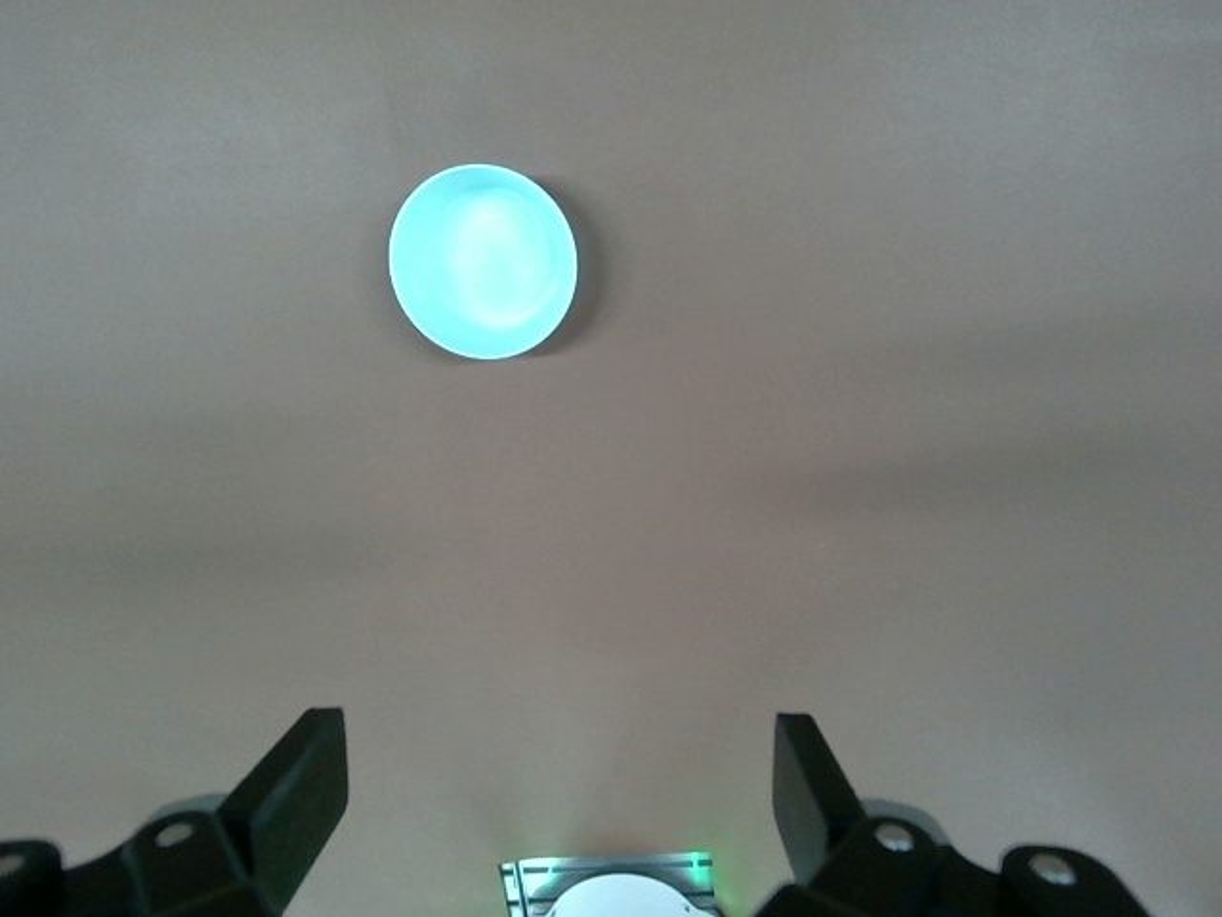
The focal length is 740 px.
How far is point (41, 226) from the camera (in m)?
0.507
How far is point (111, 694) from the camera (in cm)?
63.6
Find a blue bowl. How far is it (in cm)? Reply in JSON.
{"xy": [482, 264], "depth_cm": 50.4}
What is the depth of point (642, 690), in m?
0.619
